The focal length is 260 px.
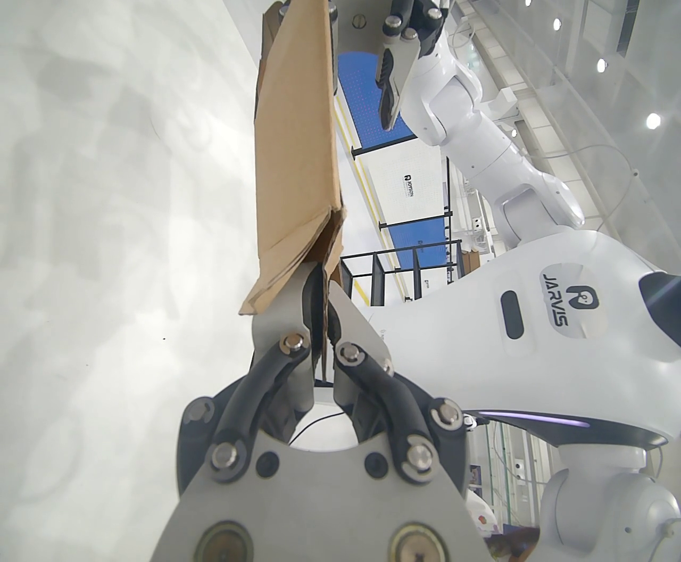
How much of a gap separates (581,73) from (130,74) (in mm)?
6001

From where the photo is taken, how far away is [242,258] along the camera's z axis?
447mm

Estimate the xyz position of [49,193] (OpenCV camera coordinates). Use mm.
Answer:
(-243, -81, 205)

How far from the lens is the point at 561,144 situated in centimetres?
397.0

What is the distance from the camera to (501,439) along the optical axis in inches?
158.61

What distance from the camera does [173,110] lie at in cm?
33.0

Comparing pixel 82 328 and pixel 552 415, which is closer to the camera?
pixel 82 328

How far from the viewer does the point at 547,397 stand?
0.941 feet

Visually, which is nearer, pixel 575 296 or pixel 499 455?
pixel 575 296

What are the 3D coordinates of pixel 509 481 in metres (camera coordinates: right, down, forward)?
(2.962, 3.151, 3.822)

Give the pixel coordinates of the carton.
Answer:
(296, 159)

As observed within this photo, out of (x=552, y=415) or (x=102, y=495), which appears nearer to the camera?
(x=102, y=495)

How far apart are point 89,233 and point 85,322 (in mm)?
85

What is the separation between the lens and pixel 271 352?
0.085 metres

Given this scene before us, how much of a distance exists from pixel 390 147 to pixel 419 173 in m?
0.518

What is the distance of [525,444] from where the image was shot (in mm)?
3829

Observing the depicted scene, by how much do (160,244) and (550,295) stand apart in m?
0.485

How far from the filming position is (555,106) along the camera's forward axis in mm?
3976
